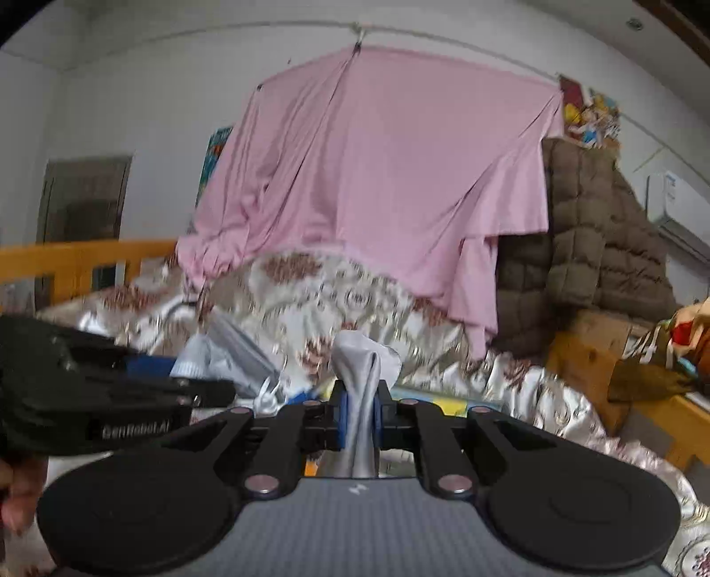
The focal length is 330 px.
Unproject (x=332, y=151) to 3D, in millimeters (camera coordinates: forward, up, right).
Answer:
(1137, 591, -101)

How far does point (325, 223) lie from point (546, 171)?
76.2cm

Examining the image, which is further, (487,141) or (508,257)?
(487,141)

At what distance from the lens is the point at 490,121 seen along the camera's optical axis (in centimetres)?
108.3

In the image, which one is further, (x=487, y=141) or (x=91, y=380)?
(x=487, y=141)

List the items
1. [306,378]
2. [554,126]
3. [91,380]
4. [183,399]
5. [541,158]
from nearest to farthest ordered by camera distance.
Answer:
1. [91,380]
2. [183,399]
3. [306,378]
4. [541,158]
5. [554,126]

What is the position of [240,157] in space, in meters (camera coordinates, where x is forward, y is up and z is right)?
(1.157, 0.601, -0.476)

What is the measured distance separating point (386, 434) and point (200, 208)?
1333 mm

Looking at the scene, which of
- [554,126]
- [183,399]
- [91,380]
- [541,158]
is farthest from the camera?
[554,126]

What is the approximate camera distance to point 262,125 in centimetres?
115.4

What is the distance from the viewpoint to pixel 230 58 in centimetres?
113.9

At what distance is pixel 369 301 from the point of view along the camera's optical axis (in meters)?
0.798

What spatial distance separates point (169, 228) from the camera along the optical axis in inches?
51.43

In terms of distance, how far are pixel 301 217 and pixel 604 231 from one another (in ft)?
3.298

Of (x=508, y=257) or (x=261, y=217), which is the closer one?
(x=508, y=257)

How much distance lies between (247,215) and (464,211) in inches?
31.82

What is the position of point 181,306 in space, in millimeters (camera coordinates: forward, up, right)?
(610, 4, -367)

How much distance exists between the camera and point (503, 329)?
0.824 metres

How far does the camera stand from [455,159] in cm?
111.3

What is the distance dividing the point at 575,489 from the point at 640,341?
2.063ft

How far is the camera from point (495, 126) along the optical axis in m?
1.081

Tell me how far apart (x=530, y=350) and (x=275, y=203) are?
3.236 feet

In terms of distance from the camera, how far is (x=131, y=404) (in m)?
0.104
